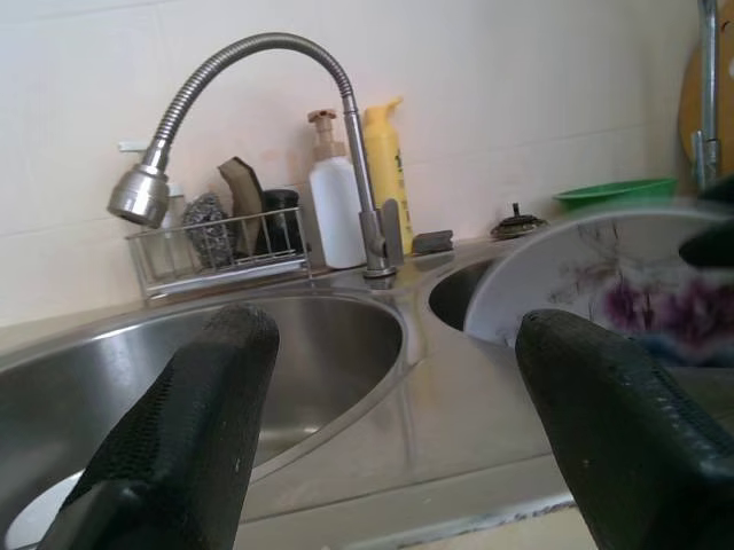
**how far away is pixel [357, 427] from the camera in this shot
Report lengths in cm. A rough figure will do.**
Depth: 21 centimetres.

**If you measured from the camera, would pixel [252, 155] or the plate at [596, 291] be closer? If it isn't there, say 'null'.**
The plate at [596, 291].

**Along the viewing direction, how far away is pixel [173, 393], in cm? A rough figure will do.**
It's about 7 centimetres away.

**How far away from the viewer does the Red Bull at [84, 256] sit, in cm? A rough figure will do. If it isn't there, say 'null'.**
null

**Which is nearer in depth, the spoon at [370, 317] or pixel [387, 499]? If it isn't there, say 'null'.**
null

